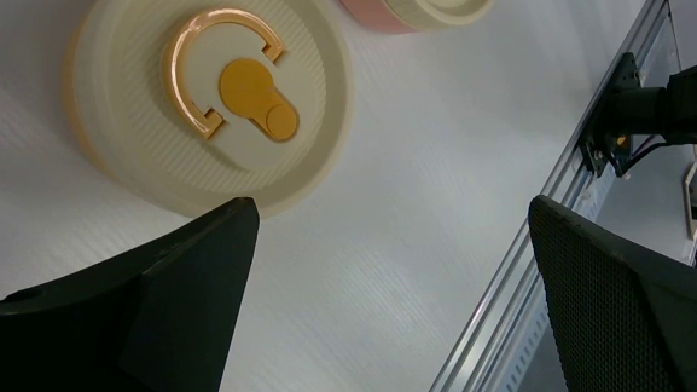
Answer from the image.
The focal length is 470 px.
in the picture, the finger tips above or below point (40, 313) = above
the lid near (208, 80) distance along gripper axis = 6 centimeters
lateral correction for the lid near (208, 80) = left
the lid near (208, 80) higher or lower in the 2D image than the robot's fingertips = higher
